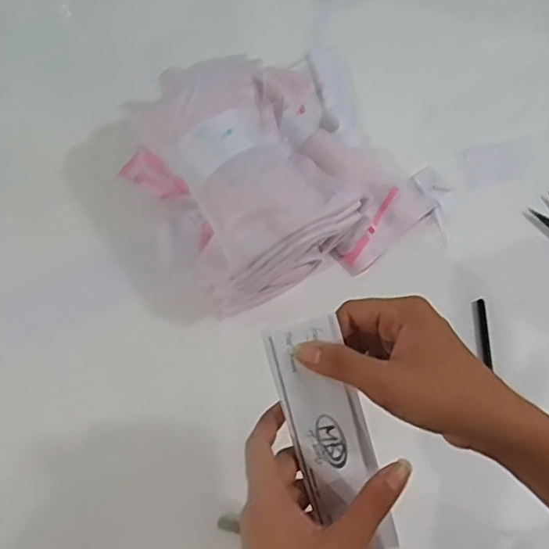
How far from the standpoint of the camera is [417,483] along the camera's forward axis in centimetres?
56.0

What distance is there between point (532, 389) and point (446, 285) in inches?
5.41

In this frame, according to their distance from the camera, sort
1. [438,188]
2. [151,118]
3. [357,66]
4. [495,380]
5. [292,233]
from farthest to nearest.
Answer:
[357,66] → [438,188] → [151,118] → [292,233] → [495,380]

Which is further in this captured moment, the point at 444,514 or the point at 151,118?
the point at 151,118

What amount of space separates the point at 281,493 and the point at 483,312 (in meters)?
0.37

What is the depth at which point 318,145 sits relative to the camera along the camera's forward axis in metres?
0.66

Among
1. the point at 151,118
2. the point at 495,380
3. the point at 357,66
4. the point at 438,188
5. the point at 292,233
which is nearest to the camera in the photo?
the point at 495,380

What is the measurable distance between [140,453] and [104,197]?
1.049 ft

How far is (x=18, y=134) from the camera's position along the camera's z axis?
2.608ft

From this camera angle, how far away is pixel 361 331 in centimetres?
39.0

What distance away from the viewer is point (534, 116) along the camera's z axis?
2.447 feet

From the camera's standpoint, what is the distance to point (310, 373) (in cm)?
38.6

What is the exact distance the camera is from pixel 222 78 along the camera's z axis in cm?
62.4

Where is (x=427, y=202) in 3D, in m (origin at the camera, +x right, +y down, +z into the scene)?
(0.181, -0.086, 0.684)

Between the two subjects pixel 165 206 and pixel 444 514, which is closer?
pixel 444 514

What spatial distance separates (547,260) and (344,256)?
23.2 cm

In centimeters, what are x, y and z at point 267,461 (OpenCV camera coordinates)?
(-0.4, 11.9, 36.9)

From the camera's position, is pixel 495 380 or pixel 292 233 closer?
pixel 495 380

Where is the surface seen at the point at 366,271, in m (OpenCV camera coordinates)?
(0.101, -0.003, 0.638)

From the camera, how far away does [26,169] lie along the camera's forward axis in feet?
2.53

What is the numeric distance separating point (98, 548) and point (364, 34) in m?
0.72

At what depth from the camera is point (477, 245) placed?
2.177 feet

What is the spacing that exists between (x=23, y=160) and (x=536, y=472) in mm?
706
